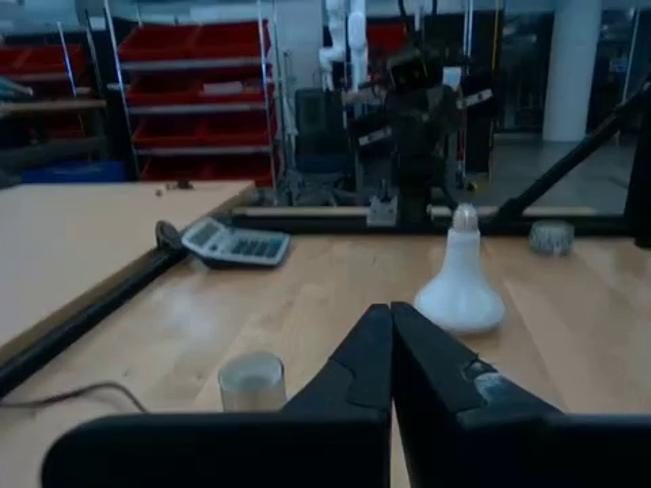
Find the depth of pixel (x=33, y=167).
[A] 10 ft [B] 6 ft [C] 18 ft
Answer: [A]
How much farther from the viewer is pixel (x=529, y=21) than pixel (x=450, y=418)?
[A] 15 ft [B] 25 ft [C] 9 ft
Answer: [A]
Estimate the camera's range to pixel (x=522, y=172).
[A] 14 ft [B] 24 ft
Answer: [A]
How far is pixel (x=450, y=418) away from pixel (x=583, y=105)?
[A] 32 ft [B] 19 ft [C] 12 ft [D] 7 ft
Answer: [B]
Compute the depth of pixel (x=625, y=240) in camera coordinates. Round it.
Answer: 2 ft.
Depth check: is pixel (x=83, y=241) in front of pixel (x=583, y=105) from the camera's point of view?
[A] Yes [B] No
Answer: [A]
